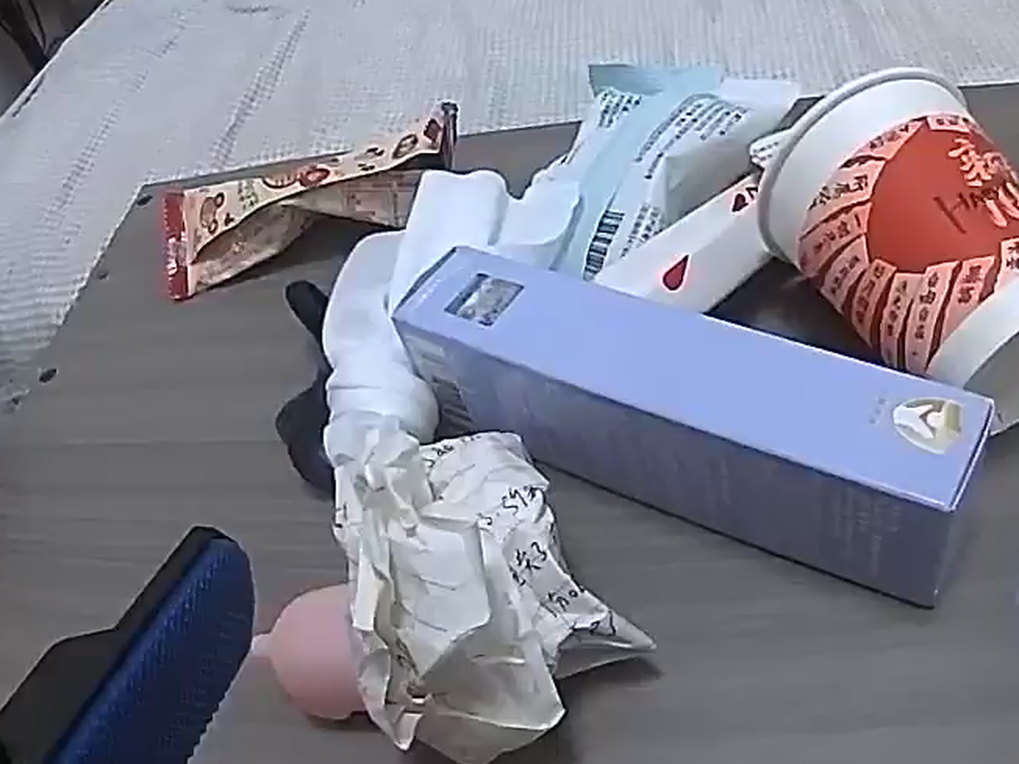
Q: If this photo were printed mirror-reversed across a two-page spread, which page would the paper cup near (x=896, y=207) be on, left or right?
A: left
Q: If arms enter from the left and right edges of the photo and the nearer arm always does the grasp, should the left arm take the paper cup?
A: no
